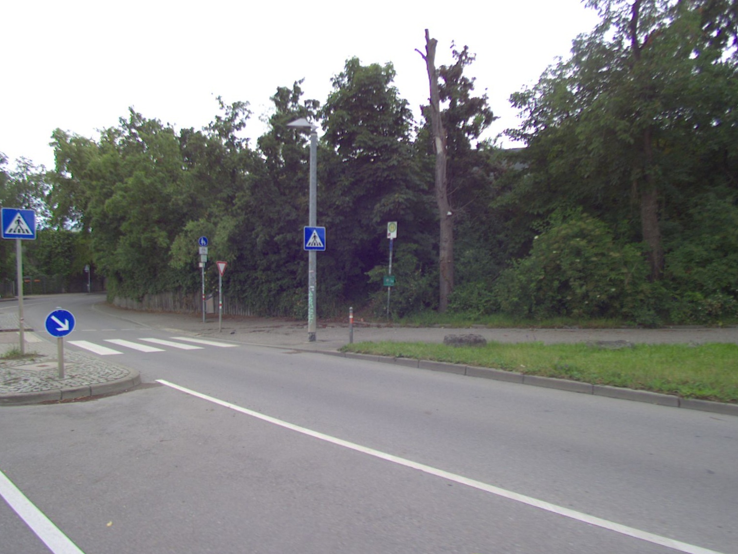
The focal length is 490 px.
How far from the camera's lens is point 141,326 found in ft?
69.6

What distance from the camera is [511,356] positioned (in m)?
8.87

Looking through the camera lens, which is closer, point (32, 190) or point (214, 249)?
point (214, 249)

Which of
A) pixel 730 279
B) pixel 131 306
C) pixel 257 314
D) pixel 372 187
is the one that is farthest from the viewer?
pixel 131 306

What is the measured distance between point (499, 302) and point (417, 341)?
408 cm

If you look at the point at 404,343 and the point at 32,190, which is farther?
the point at 32,190

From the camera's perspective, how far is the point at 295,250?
65.5 ft

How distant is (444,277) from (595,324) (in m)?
4.68

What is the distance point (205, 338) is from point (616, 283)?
12638 millimetres

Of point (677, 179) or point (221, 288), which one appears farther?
point (221, 288)

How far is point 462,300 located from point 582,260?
3793mm

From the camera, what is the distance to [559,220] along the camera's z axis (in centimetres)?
1625

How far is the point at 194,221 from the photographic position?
23099mm

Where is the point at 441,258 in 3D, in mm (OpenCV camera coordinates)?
(2659, -646, 18273)

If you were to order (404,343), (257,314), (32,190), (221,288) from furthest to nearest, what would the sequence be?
(32,190), (221,288), (257,314), (404,343)

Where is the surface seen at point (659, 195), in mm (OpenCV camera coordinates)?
(8546, -2349, 15168)

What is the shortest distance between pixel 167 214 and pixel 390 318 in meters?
13.2

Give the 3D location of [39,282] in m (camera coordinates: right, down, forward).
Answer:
(-40.64, 0.64, 56.75)

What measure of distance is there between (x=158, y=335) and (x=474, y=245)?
12.3 meters

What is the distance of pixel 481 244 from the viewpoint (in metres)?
20.3

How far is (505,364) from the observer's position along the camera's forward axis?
8319mm

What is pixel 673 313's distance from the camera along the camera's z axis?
1387 cm

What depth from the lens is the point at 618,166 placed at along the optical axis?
1493 centimetres
